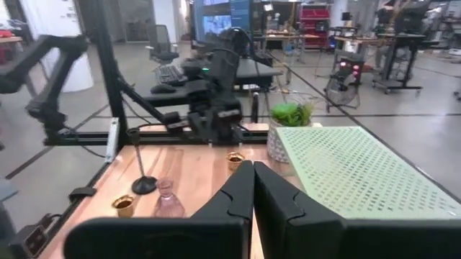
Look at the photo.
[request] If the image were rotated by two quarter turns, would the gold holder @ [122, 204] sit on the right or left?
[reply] right
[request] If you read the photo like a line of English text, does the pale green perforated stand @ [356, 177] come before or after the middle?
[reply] after
